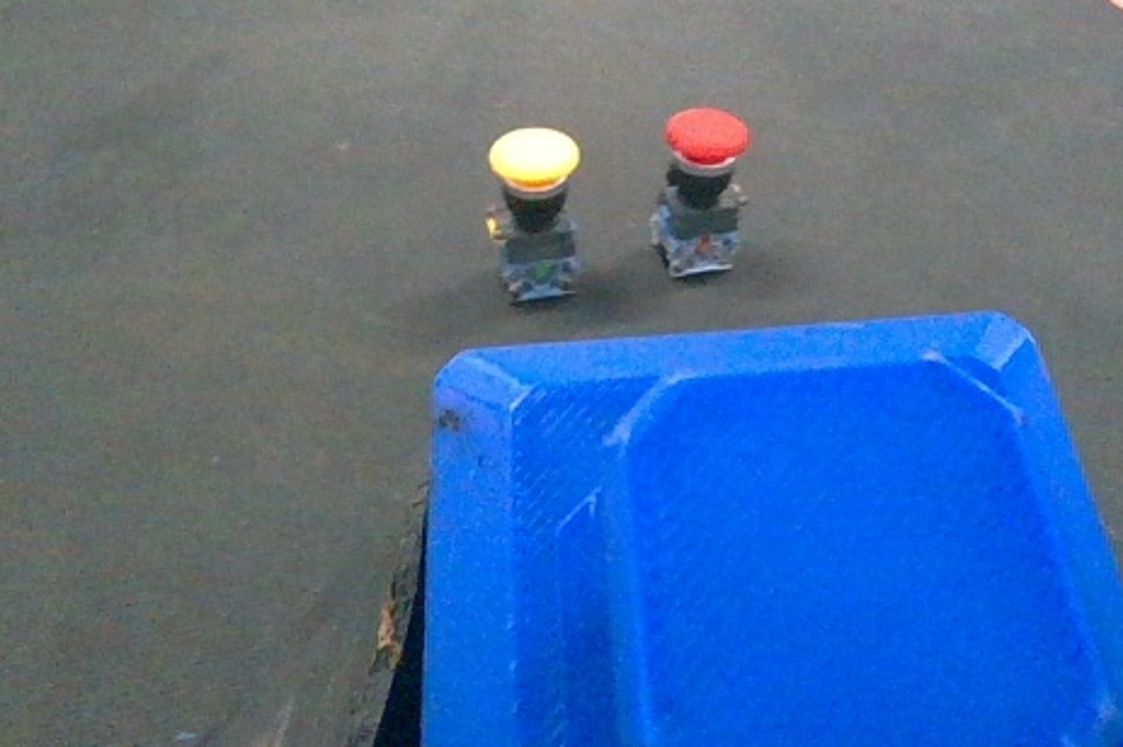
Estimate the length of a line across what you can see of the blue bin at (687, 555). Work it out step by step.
True size ≈ 4.7 cm
Edge pixels: (428, 555), (1112, 555)
Apparent size = 1112 - 428 = 684 px
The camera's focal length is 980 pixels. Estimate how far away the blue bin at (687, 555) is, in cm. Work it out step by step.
Distance from the camera = focal length * true size / apparent size = 980 * 4.7 / 684 = 6.7 cm
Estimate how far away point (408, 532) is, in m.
0.073
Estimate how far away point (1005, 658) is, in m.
0.063
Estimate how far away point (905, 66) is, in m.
0.699
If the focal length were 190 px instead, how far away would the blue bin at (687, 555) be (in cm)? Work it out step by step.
Distance from the camera = focal length * true size / apparent size = 190 * 4.7 / 684 = 1.3 cm
